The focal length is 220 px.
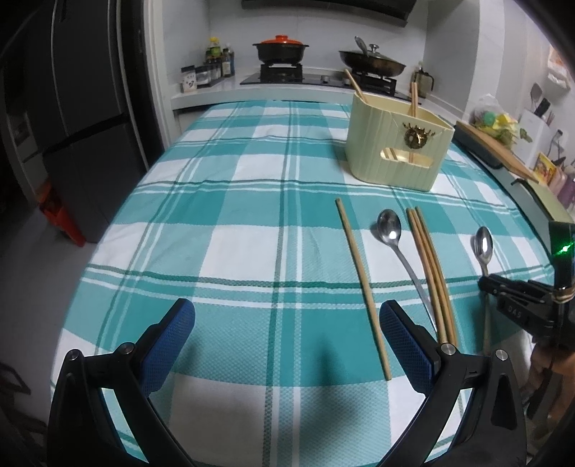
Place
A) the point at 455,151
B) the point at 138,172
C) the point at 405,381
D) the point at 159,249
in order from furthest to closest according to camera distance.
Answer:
the point at 138,172 > the point at 455,151 > the point at 159,249 > the point at 405,381

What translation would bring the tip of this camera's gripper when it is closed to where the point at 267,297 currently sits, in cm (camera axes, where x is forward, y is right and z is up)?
(6.8, -1.7, -2.0)

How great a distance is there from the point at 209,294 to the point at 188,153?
317 mm

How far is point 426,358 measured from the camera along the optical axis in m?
0.061

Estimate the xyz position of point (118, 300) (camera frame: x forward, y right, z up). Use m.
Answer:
(0.181, -0.179, -0.067)

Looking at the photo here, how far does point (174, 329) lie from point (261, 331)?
0.103 metres

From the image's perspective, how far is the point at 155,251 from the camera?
229 mm

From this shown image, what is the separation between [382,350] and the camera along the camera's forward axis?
160 millimetres

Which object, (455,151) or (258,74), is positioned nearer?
(455,151)

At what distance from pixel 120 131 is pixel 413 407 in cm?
106.5

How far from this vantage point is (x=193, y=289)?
0.200 meters

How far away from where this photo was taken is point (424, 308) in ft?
0.612

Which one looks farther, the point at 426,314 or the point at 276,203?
the point at 276,203

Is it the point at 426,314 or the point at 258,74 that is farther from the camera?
the point at 258,74

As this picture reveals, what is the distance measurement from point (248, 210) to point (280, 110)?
454 millimetres

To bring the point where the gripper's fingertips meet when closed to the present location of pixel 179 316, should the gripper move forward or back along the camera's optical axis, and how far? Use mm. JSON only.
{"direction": "back", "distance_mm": 38}

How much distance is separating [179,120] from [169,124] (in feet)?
0.174

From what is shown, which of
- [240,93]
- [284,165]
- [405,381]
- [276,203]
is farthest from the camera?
[240,93]

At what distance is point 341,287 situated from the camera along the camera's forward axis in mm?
207

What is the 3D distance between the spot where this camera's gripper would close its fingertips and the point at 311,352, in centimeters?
7.1

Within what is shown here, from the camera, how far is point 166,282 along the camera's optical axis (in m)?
0.204

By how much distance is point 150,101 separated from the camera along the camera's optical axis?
54.9 cm

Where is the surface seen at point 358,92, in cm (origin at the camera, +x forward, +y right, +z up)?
(31.4, 12.8, 25.5)

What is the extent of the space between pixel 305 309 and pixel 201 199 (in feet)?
0.679

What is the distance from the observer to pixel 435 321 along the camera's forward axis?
17.4 cm

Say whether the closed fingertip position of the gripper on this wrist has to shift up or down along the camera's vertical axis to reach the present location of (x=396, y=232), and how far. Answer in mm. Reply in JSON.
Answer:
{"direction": "up", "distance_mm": 41}

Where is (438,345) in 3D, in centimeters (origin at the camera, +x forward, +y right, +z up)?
(6.5, 6.0, -4.2)
